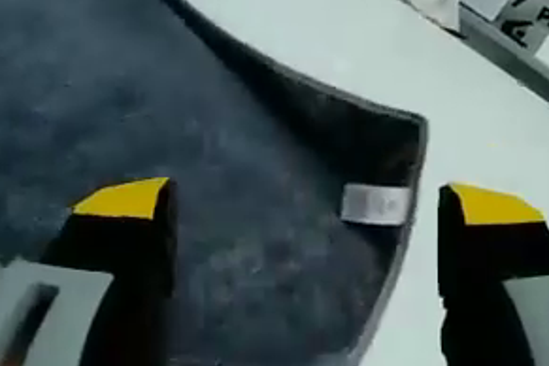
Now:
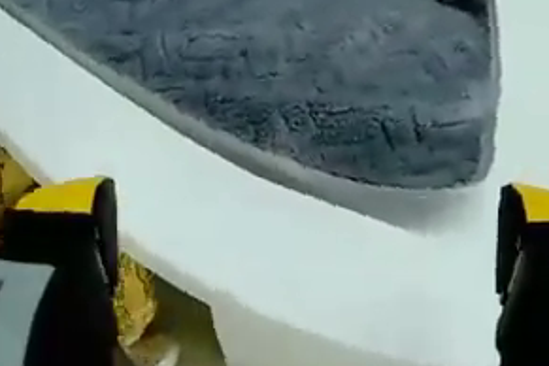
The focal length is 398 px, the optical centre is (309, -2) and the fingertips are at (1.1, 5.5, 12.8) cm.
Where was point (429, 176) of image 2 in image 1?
out of view
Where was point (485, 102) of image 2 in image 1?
out of view
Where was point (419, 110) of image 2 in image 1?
out of view
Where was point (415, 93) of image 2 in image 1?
[258, 354]
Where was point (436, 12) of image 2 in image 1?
[337, 241]
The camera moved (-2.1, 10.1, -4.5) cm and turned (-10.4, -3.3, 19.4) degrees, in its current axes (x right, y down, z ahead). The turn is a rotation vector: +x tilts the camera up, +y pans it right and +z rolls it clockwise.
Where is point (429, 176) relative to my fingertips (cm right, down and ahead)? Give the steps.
In image 1: out of view, so can't triangulate
Estimated depth ≈ 16.8 cm
Right of the camera ≈ 5.6 cm
Down from the camera ≈ 8.4 cm
From the fingertips = (right, down, depth) − fingertips = (5.6, 8.4, 16.8) − (1.1, 5.5, 12.8) = (4.5, 2.9, 4.0) cm
Between the fingers? no
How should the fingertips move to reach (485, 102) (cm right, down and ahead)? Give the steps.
In image 1: out of view, so can't triangulate
Estimated depth ≈ 21.9 cm
Right of the camera ≈ 10.7 cm
Down from the camera ≈ 6.3 cm
From the fingertips = (right, down, depth) − fingertips = (10.7, 6.3, 21.9) − (1.1, 5.5, 12.8) = (9.6, 0.8, 9.1) cm
Between the fingers? no
